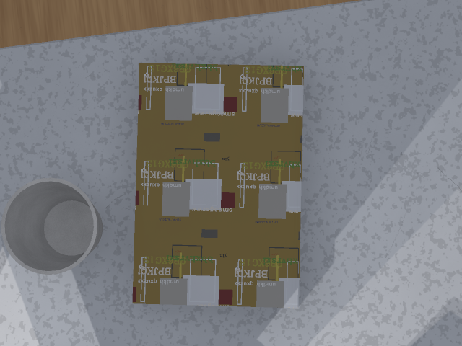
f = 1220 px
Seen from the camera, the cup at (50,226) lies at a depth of 43.9 inches.
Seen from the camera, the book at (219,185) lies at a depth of 42.8 inches.
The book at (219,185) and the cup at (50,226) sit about 6.3 inches from each other.
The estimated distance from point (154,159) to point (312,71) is 6.6 inches.
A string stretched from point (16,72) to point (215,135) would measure 7.8 inches.
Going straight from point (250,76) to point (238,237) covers 5.7 inches.
